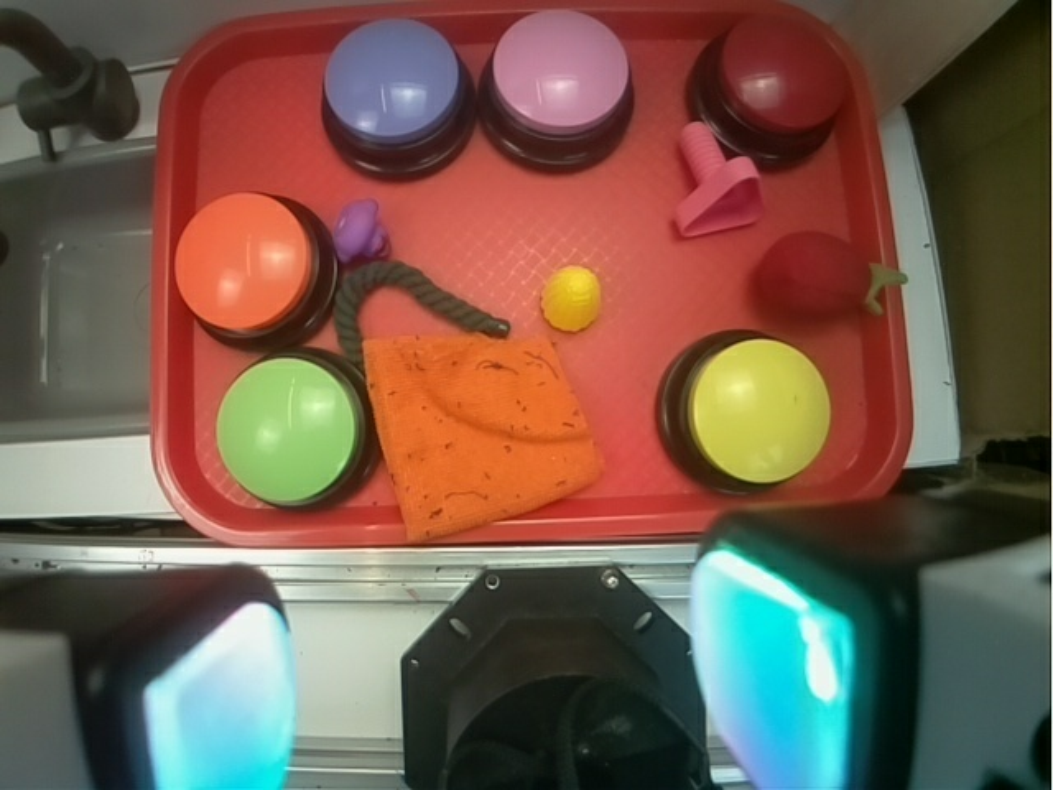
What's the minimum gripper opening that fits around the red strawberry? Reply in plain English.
Best guess: 4.2 cm.

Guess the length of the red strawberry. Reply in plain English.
That's around 8.0 cm.

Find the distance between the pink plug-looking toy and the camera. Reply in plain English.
Maybe 27.4 cm.

